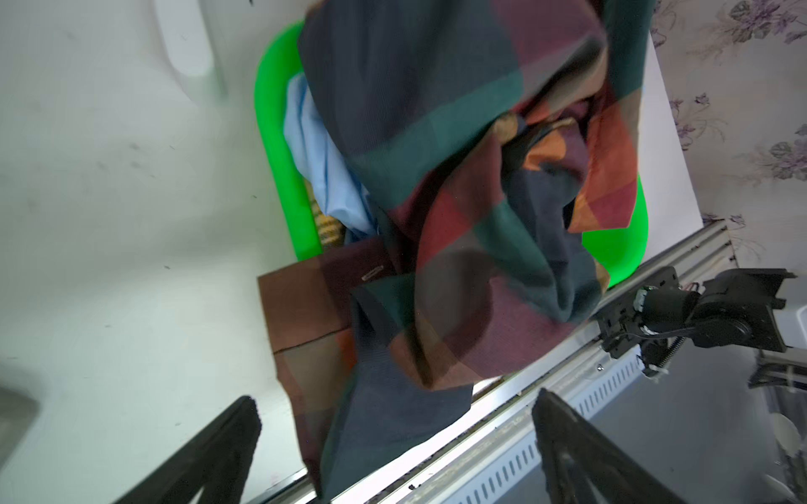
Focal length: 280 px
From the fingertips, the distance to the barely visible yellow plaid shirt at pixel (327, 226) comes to 12 centimetres.
